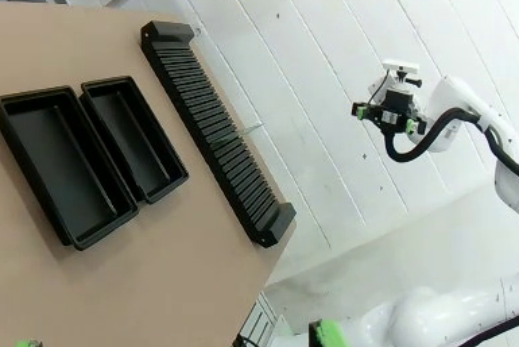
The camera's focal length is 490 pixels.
(1) Compute the depth of the trays in camera coordinates.
Solution: About 58.3cm from the camera.
(2) Along its longest axis, how long is the trays?
Solution: Estimated 19.1cm.
